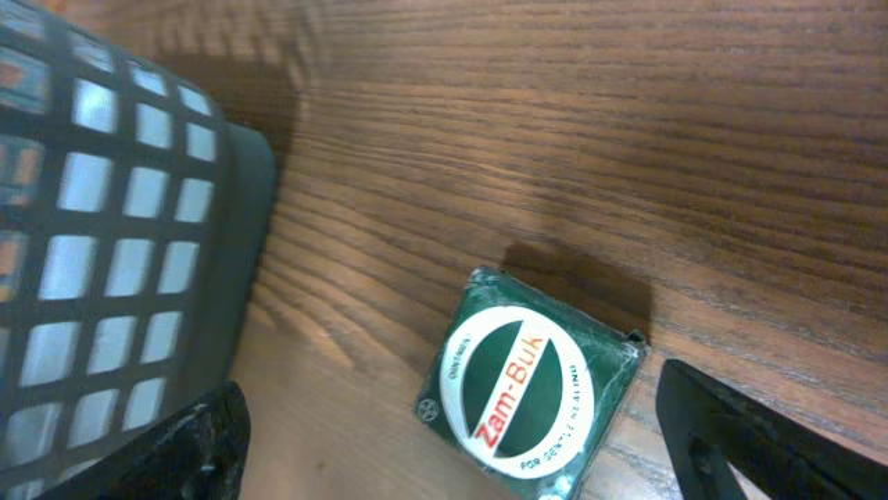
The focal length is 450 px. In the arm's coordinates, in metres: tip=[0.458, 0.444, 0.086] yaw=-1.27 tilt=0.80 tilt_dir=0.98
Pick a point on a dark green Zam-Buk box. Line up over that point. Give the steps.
Dark green Zam-Buk box: at (534, 367)
Going straight down, the gripper lands at: (541, 383)
Gap right in the picture ≈ -0.003 m
Gap up in the picture ≈ 0.005 m
Picture right, in the arm's axes = (cos(yaw), sin(yaw)) = (cos(-1.27), sin(-1.27)) = (0.296, -0.955)
Picture up, in the arm's axes = (-sin(yaw), cos(yaw)) = (0.955, 0.296)
Move = gap right * picture right + gap up * picture up = -0.003 * (0.296, -0.955) + 0.005 * (0.955, 0.296) = (0.004, 0.004) m
Goal = tip + move = (0.458, 0.444) + (0.004, 0.004) = (0.462, 0.448) m
Length of the move = sqrt(0.004^2 + 0.004^2) = 0.006 m
Lined up before the move (within 0.02 m)? 0.006 < 0.02, so yes
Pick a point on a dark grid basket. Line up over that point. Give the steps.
Dark grid basket: at (136, 179)
Going straight down, the gripper lands at: (541, 383)
Gap right in the picture ≈ -0.150 m
Gap up in the picture ≈ 0.077 m
Picture right, in the arm's axes = (cos(yaw), sin(yaw)) = (cos(-1.27), sin(-1.27)) = (0.296, -0.955)
Picture up, in the arm's axes = (-sin(yaw), cos(yaw)) = (0.955, 0.296)
Move = gap right * picture right + gap up * picture up = -0.150 * (0.296, -0.955) + 0.077 * (0.955, 0.296) = (0.029, 0.166) m
Goal = tip + move = (0.458, 0.444) + (0.029, 0.166) = (0.487, 0.610) m
Length of the move = sqrt(0.029^2 + 0.166^2) = 0.169 m
Lined up before the move (within 0.02 m)? 0.169 >= 0.02, so no
